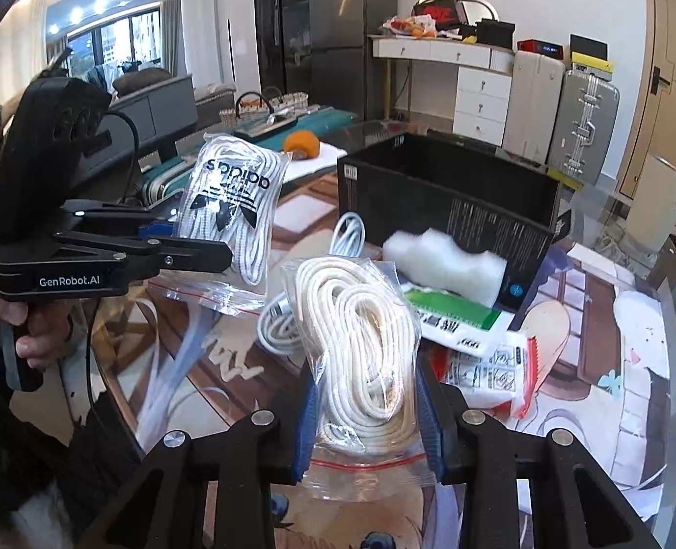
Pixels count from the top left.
more distant of the point at (411, 118) / the point at (512, 341): the point at (411, 118)
real distance the point at (411, 118) to the point at (209, 112): 1560 millimeters
the point at (461, 462) depth value: 61 millimeters
more distant: the point at (209, 112) or the point at (295, 212): the point at (209, 112)
the point at (152, 117) observed depth: 543 millimeters
est. distance the point at (512, 341) to the point at (461, 462): 116 millimeters
